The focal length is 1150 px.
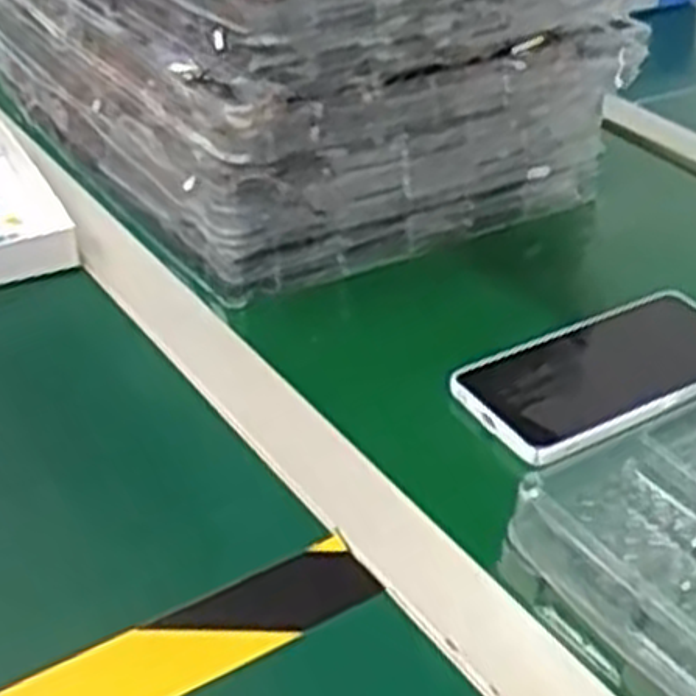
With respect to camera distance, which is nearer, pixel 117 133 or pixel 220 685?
pixel 220 685

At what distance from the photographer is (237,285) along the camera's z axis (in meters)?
0.667

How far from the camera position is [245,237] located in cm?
65.6

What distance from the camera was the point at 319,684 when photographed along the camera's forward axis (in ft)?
1.428

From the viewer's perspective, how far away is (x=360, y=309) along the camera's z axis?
0.717 metres

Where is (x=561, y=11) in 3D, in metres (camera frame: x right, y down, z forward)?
(0.141, -0.222, 0.743)

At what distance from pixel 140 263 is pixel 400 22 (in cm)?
20.5

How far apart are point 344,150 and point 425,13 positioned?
3.68 inches

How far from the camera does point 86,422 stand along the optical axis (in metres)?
0.617

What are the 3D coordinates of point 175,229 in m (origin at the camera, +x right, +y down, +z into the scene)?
(-0.102, -0.071, 0.691)

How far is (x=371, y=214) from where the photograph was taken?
0.699 meters

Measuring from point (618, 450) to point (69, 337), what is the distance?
0.300 m

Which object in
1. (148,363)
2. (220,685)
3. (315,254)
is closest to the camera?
(220,685)

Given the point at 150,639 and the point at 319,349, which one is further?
the point at 319,349

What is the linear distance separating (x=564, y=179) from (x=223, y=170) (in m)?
0.262

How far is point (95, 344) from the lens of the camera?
62.4 cm

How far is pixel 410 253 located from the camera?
729 millimetres

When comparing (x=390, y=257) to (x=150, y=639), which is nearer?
(x=150, y=639)

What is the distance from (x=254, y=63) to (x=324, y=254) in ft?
0.429

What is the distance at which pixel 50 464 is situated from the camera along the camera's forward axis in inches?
24.12

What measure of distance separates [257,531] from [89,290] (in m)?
0.171

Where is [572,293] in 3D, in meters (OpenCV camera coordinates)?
(0.158, -0.038, 0.796)

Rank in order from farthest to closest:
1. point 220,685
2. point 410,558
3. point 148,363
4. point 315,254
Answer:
1. point 315,254
2. point 148,363
3. point 410,558
4. point 220,685
